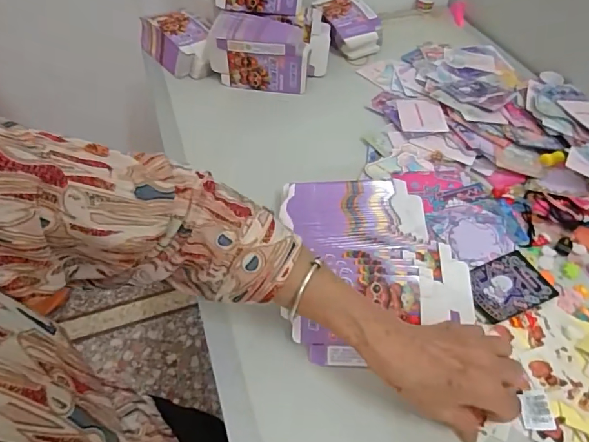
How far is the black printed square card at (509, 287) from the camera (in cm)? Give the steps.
Endpoints: (475, 308), (545, 278)
Real size ≈ 7.9 cm
Apparent size = √((545 − 475)² + (308 − 278)²) = 76 px
Focal length ≈ 440 px
Depth = focal length × real size ÷ apparent size = 440 × 7.9 ÷ 76 = 45.7 cm
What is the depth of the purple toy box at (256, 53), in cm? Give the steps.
Endpoints: (207, 52), (306, 52)
Real size ≈ 15.4 cm
Apparent size = 306 − 207 = 99 px
Depth = focal length × real size ÷ apparent size = 440 × 15.4 ÷ 99 = 68.4 cm
